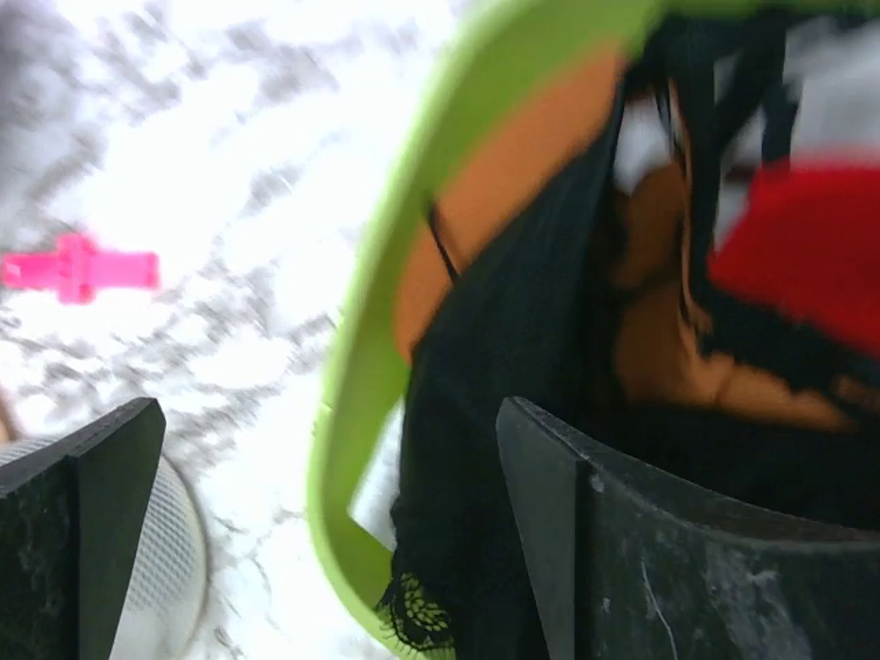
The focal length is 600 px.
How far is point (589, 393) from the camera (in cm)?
18.8
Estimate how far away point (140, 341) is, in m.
0.417
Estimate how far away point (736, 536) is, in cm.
6.0
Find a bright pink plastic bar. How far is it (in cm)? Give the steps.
Location: (76, 271)
Endpoints: (79, 234), (79, 303)
Apparent size = 303 - 234 = 69 px
Physical size: about 5.1 cm
Distance = focal length * physical size / apparent size = 600 * 5.1 / 69 = 44.3 cm
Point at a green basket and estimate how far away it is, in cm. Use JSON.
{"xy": [525, 35], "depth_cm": 22.8}
